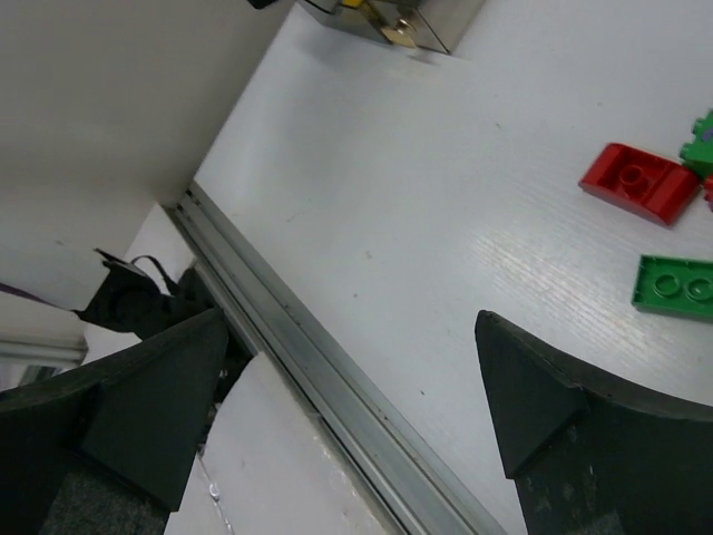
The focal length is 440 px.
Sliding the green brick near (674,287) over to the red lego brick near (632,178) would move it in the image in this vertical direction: up.
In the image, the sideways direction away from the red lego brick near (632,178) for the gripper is left.
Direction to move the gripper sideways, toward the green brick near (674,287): right.
